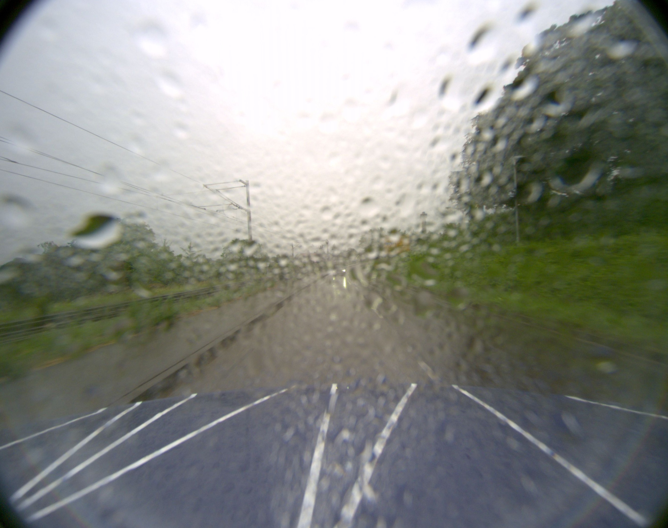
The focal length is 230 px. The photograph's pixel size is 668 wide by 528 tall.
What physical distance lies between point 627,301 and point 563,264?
358cm

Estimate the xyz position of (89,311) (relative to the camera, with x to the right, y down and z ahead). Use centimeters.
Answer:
(-1274, 230, 1214)

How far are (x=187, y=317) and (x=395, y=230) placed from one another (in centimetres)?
5759

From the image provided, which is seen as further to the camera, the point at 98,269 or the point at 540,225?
the point at 98,269

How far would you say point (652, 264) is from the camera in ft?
17.7

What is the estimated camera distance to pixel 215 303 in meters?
8.12

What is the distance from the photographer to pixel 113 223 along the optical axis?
52815 mm

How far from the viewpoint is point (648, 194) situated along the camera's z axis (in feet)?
34.5

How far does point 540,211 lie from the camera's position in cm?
1759

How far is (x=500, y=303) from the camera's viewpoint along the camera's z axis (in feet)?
24.5

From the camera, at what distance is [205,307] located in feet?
25.7

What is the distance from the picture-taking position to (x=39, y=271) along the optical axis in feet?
99.8

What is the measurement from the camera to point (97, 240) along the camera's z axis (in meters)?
49.4

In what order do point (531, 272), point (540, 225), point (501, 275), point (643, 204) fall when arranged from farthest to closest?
point (540, 225)
point (643, 204)
point (501, 275)
point (531, 272)

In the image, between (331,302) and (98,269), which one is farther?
(98,269)

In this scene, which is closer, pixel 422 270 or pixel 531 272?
pixel 531 272

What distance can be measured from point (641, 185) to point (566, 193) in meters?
5.60

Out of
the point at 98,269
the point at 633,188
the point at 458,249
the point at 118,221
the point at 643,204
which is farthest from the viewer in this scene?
the point at 118,221

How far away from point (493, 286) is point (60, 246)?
5224 centimetres

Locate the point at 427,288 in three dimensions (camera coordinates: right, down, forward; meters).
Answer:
(4.89, 1.17, 12.38)

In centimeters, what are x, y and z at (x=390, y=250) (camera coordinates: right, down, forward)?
(686, -192, 2902)

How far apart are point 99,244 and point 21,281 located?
21751 millimetres

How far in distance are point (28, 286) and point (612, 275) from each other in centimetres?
5204
